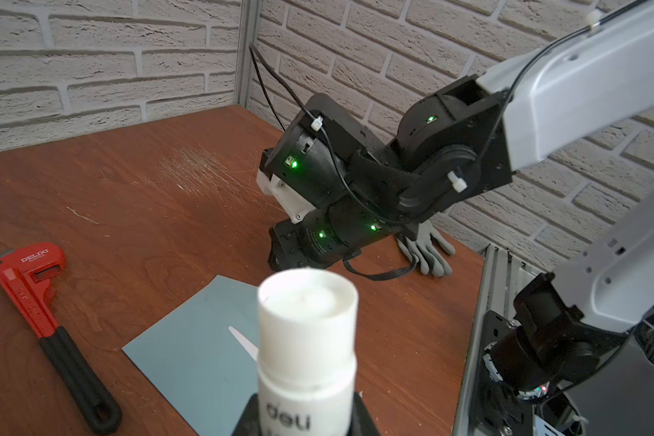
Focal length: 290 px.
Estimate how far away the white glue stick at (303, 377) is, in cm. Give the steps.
Real size ≈ 2.3 cm
Opposite edges: (258, 377), (354, 377)
Apparent size = 354 − 258 = 96 px
Distance = focal length × real size / apparent size = 290 × 2.3 / 96 = 6.9 cm
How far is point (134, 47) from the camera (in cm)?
55.0
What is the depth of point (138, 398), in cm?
27.1
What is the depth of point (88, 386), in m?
0.25
